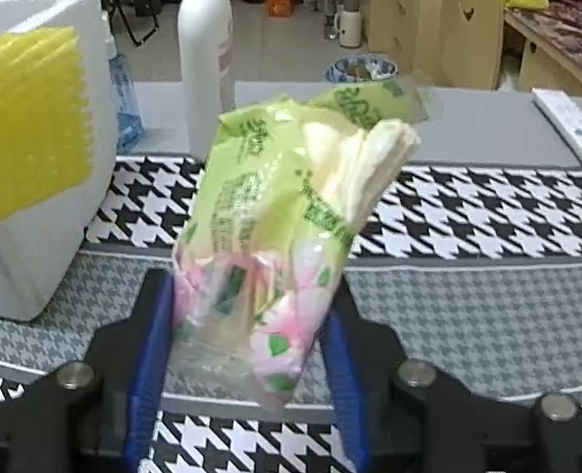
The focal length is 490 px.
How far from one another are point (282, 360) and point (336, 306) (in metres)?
0.02

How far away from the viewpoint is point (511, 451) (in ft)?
0.24

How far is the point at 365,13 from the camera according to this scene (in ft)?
8.52

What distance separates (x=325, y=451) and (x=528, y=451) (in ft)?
0.56

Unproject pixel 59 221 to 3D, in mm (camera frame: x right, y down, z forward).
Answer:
(-148, -6, 289)

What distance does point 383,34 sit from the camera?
8.158ft

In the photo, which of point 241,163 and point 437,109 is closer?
point 241,163

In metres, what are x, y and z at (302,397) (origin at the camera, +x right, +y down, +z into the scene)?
(0.007, 0.086, 0.251)

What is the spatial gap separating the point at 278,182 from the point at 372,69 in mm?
1812

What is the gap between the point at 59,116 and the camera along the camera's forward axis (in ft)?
0.55

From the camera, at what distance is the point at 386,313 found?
0.29m

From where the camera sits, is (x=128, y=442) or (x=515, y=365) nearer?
(x=128, y=442)

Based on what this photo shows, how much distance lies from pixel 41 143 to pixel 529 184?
38.9 centimetres

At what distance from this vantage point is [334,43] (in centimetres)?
273.9

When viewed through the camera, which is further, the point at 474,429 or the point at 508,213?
the point at 508,213

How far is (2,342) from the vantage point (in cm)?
25.9

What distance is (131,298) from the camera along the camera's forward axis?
0.972 feet

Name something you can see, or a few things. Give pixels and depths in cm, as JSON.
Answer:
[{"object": "green tissue pack", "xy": [283, 218], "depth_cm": 11.2}]
